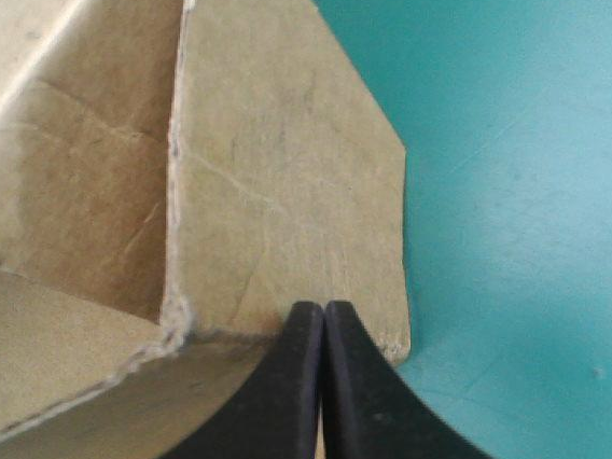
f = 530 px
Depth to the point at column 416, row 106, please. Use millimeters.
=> It's roughly 270 mm from the lens.
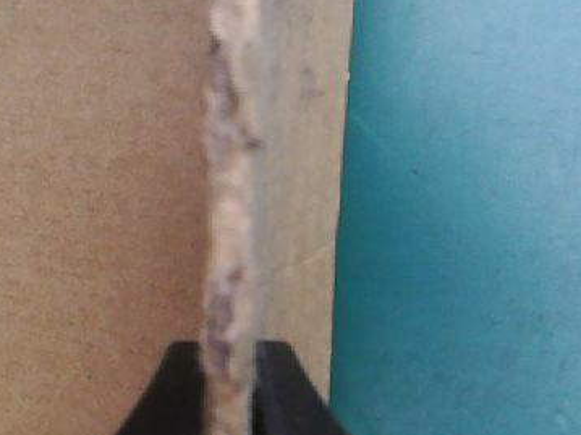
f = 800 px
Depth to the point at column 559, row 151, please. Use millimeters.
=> It's roughly 212 mm from the lens.
